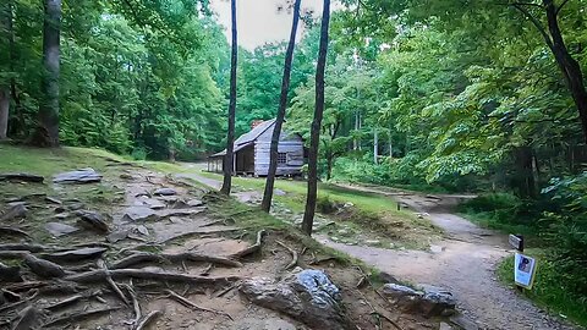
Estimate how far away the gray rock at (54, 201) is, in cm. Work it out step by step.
Opposite edges: (45, 197), (62, 204)
Real span ≈ 30.4 cm
Span in pixels = √((62 - 45)² + (204 - 197)²) = 18 px
Focal length ≈ 390 px
Depth = focal length · real span / span in pixels = 390 · 30.4 / 18 = 658.7 cm
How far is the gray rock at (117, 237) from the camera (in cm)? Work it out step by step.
Opposite edges: (106, 239), (129, 232)
Real span ≈ 34.3 cm
Span in pixels = √((129 - 106)² + (239 - 232)²) = 24 px
Depth = focal length · real span / span in pixels = 390 · 34.3 / 24 = 557.4 cm
